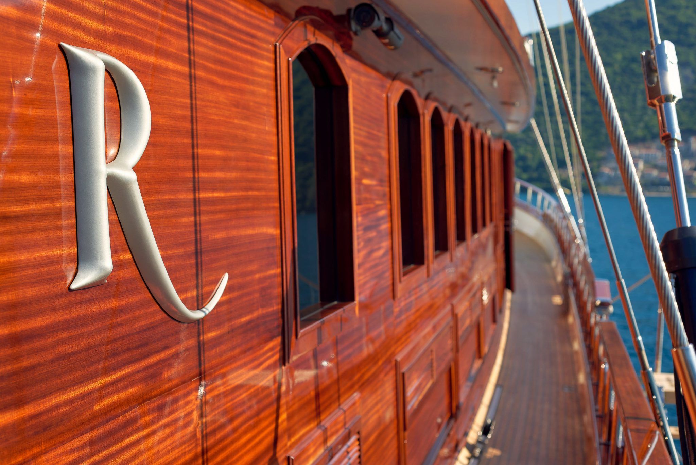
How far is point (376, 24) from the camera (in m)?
1.865
